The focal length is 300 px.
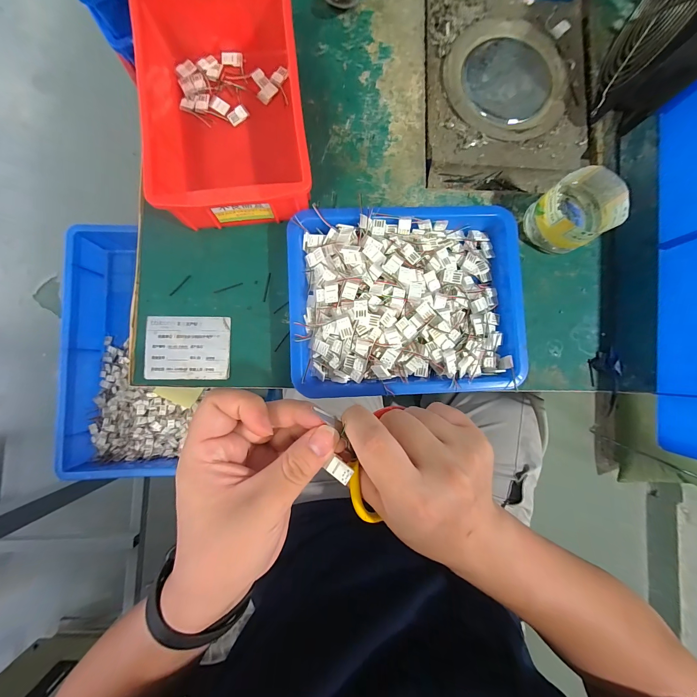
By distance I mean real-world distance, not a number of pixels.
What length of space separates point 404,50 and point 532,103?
145 mm

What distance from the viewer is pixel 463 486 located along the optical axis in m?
0.168

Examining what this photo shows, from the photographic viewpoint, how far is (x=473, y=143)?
31.1 cm

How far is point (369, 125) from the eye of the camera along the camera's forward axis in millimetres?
306

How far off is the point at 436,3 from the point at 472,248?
0.260 meters

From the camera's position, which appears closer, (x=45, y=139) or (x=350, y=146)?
(x=350, y=146)

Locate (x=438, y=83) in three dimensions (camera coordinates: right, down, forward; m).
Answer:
(0.094, -0.277, 0.312)

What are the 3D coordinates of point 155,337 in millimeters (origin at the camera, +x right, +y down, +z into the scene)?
(-186, -10, 288)

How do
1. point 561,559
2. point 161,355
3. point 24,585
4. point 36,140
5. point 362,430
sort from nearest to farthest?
point 362,430 < point 561,559 < point 161,355 < point 24,585 < point 36,140

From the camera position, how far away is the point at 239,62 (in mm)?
296

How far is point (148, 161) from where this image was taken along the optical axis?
9.23 inches

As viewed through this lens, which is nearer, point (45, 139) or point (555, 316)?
point (555, 316)

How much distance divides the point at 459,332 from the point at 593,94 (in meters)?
0.300

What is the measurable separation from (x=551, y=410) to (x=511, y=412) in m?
0.876

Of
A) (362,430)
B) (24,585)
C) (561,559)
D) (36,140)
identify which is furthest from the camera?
(36,140)

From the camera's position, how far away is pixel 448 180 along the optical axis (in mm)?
326

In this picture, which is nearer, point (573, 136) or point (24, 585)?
point (573, 136)

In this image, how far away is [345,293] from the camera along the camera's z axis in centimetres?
26.0

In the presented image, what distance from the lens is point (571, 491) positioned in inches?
44.40

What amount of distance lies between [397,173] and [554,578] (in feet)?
1.225

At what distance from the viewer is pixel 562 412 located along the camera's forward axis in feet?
3.735

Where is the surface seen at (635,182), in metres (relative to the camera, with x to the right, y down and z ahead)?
(0.298, -0.172, 0.310)

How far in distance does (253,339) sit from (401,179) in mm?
221
